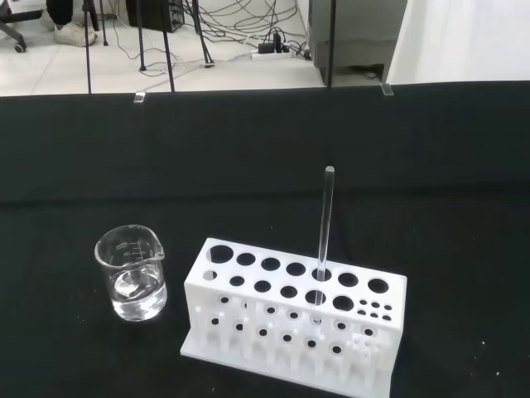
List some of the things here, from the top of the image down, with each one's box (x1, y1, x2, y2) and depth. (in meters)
office chair: [0, 0, 99, 53], 3.090 m
shoe: [39, 9, 55, 32], 3.053 m
shoe: [54, 22, 97, 47], 2.837 m
white power strip: [252, 51, 293, 61], 2.736 m
glass beaker: [94, 225, 167, 322], 0.615 m
white test tube rack: [181, 238, 407, 398], 0.529 m

